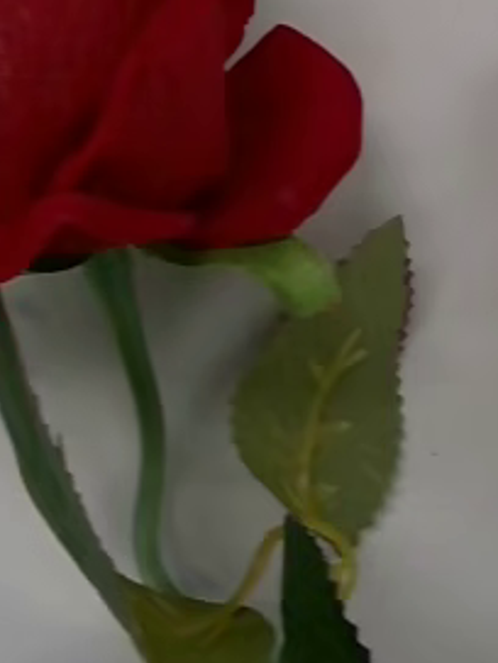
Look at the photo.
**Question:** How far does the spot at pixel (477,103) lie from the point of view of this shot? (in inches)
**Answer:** 6.9 in.

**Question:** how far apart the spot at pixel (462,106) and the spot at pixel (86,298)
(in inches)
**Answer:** 3.1 in.

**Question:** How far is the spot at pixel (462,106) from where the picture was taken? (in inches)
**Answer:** 6.9 in.

